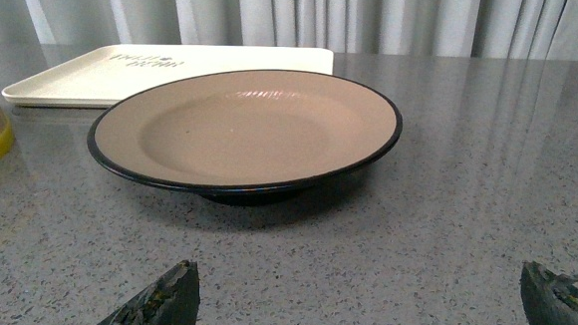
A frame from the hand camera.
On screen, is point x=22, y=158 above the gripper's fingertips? Yes.
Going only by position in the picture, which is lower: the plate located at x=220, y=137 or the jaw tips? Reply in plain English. In the picture, the jaw tips appear lower than the plate located at x=220, y=137.
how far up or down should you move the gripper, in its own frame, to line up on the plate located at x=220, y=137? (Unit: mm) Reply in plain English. The gripper's vertical error to the plate located at x=220, y=137, expressed in its own frame, is 66 mm down.
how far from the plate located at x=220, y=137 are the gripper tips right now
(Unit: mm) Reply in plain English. From the fingertips, the distance to the plate located at x=220, y=137 comes to 265 mm.
